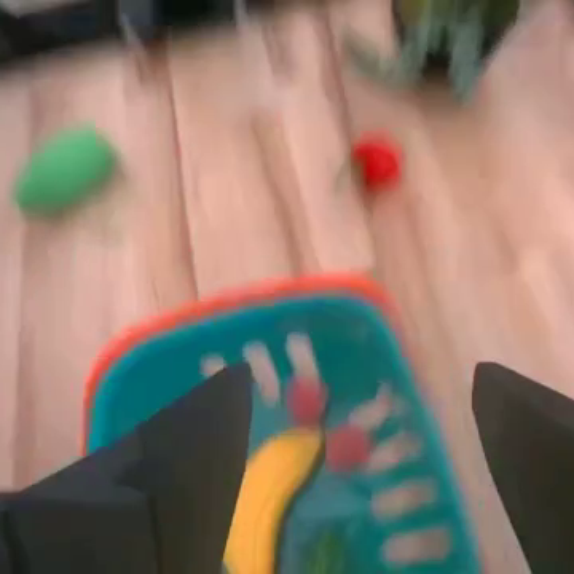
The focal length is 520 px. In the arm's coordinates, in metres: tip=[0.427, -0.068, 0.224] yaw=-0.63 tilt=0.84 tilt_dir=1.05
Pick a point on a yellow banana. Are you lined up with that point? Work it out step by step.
Yellow banana: pixel (271, 488)
Spot straight below the gripper: (384, 493)
Offset right in the image ≈ -0.067 m
Offset up in the image ≈ 0.002 m
Image right, in the arm's axes = (cos(yaw), sin(yaw)) = (cos(-0.63), sin(-0.63)) = (0.808, -0.589)
Image up, in the arm's axes = (-sin(yaw), cos(yaw)) = (0.589, 0.808)
Move = offset right × image right + offset up × image up = -0.067 × (0.808, -0.589) + 0.002 × (0.589, 0.808) = (-0.053, 0.041) m
Goal = tip + move = (0.427, -0.068) + (-0.053, 0.041) = (0.374, -0.027) m
Length of the move = √((-0.053)² + 0.041²) = 0.067 m
Lined up (within 0.02 m)? 0.067 ≥ 0.02, so no
